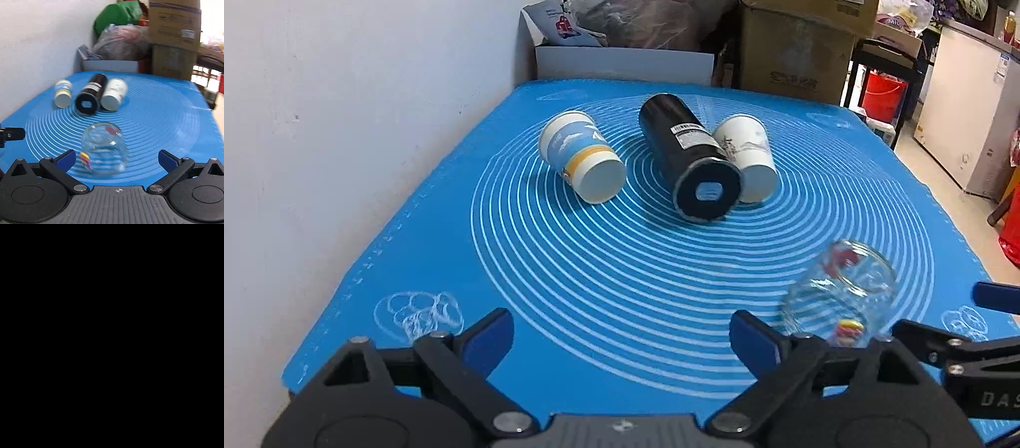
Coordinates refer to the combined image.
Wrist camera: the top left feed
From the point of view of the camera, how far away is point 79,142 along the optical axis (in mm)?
261

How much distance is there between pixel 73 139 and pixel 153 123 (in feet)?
0.631

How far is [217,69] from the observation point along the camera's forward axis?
531mm

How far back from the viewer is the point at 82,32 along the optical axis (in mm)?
730

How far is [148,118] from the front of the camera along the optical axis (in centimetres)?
32.2

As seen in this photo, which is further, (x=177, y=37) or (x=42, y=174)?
(x=177, y=37)

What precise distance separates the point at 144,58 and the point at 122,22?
11.87 inches

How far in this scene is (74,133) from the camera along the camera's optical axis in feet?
0.942

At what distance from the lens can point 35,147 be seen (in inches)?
9.83

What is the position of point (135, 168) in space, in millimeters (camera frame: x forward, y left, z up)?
(201, -40, -95)

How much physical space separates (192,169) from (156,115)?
263mm

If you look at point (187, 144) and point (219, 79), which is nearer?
point (187, 144)

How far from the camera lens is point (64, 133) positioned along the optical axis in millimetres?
286

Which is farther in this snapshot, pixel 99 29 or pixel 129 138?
pixel 99 29

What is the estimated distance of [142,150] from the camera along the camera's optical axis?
0.235 meters

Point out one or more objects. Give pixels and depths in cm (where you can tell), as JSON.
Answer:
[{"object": "blue mat", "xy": [163, 120], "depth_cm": 30.9}, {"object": "clear glass cup", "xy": [105, 146]}]

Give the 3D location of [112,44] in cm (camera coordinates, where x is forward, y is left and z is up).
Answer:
(70.9, 0.3, 41.0)

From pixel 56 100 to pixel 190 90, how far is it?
522 millimetres
